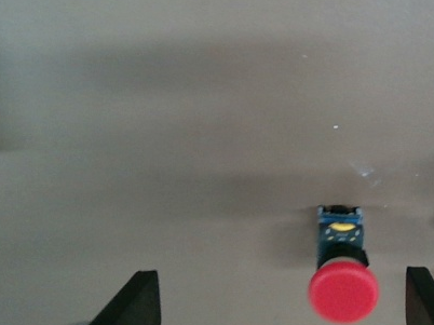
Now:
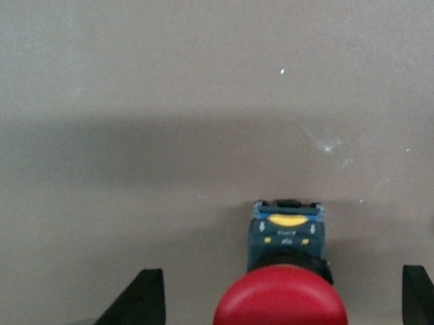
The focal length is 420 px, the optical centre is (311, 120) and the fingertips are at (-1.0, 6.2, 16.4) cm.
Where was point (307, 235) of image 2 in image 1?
[353, 236]
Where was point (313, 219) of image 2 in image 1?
[356, 224]
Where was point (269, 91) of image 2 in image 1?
[326, 138]
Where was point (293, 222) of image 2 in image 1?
[345, 228]
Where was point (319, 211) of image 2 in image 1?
[359, 216]
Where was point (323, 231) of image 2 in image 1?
[362, 231]
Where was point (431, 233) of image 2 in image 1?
[430, 226]
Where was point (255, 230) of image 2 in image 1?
[323, 232]
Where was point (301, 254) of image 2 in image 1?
[350, 248]
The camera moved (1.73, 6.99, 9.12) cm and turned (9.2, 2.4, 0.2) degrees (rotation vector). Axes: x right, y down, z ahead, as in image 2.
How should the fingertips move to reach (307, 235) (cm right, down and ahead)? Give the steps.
Same point in image 1: (353, 236)
Lens distortion: small
With the camera's turn undone = (353, 236) rotated by (-9.2, -2.4, -0.2) degrees = (338, 312)
Parallax in y = 312 − 235 = 77 px
Pixels from centre = 312 − 120 = 192 px
Depth = (focal length × move down − pixels from centre × move ahead) / parallax = (420 × 6.99 − 192 × 9.12) / 77 = (2935.8 − 1751.04) / 77 = 1184.76 / 77 = 15.4 cm
Right of the camera = (x − centre x) × depth / focal length = (307 − 311) × 15.4 / 420 = -0.1 cm
Down from the camera = (y − centre y) × depth / focal length = (235 − 120) × 15.4 / 420 = 4.2 cm
Offset = (right, down, depth) − fingertips = (-0.1, 4.2, 15.4) − (-1.0, 6.2, 16.4) = (0.9, -2.0, -1.0) cm
Between the fingers? no
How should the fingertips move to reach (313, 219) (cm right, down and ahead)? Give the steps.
Same point in image 1: (356, 224)
Lens distortion: small
With the camera's turn undone = (356, 224) rotated by (-9.2, -2.4, -0.2) degrees = (341, 299)
Parallax in y = 299 − 219 = 80 px
Pixels from centre = 299 − 120 = 179 px
Depth = (focal length × move down − pixels from centre × move ahead) / parallax = (420 × 6.99 − 179 × 9.12) / 80 = (2935.8 − 1632.48) / 80 = 1303.32 / 80 = 16.3 cm
Right of the camera = (x − centre x) × depth / focal length = (313 − 311) × 16.3 / 420 = 0.1 cm
Down from the camera = (y − centre y) × depth / focal length = (219 − 120) × 16.3 / 420 = 3.8 cm
Offset = (right, down, depth) − fingertips = (0.1, 3.8, 16.3) − (-1.0, 6.2, 16.4) = (1.1, -2.4, -0.1) cm
Between the fingers? no
